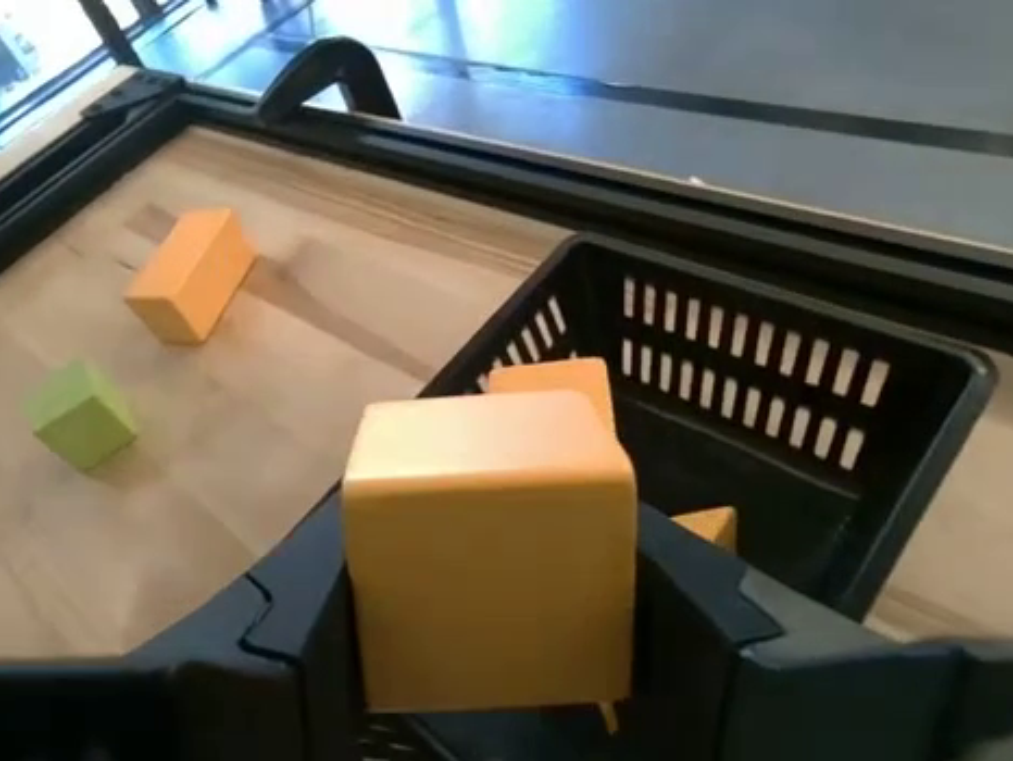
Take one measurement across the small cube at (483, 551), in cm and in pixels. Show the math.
True size ≈ 3.2 cm
Opposite edges: (347, 560), (633, 543)
Size in the image = sqrt((633 - 347)^2 + (560 - 543)^2) = 287 px
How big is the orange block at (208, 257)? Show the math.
True size ≈ 6.9 cm
Opposite edges: (153, 330), (238, 218)
Size in the image = sqrt((238 - 153)^2 + (330 - 218)^2) = 141 px
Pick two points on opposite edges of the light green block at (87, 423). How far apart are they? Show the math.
True size ≈ 4.1 cm
Opposite edges: (45, 381), (115, 451)
Size in the image = sqrt((115 - 45)^2 + (451 - 381)^2) = 99 px
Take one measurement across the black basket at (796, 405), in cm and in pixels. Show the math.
True size ≈ 11.1 cm
Opposite edges: (527, 283), (932, 495)
Size in the image = sqrt((932 - 527)^2 + (495 - 283)^2) = 457 px
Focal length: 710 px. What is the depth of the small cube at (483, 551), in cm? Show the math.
Distance = focal length * true size / size in the image = 710 * 3.2 / 287 = 7.9 cm
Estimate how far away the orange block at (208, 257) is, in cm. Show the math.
Distance = focal length * true size / size in the image = 710 * 6.9 / 141 = 34.7 cm
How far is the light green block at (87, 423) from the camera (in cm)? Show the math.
Distance = focal length * true size / size in the image = 710 * 4.1 / 99 = 29.4 cm
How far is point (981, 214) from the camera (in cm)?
134.5
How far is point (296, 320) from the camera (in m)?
0.323
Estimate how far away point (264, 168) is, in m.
0.419
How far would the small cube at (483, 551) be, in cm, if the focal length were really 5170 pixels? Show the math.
Distance = focal length * true size / size in the image = 5170 * 3.2 / 287 = 57.6 cm
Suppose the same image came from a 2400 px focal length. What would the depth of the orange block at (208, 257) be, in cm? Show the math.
Distance = focal length * true size / size in the image = 2400 * 6.9 / 141 = 117.4 cm
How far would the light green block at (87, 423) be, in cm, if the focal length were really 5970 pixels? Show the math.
Distance = focal length * true size / size in the image = 5970 * 4.1 / 99 = 247.2 cm
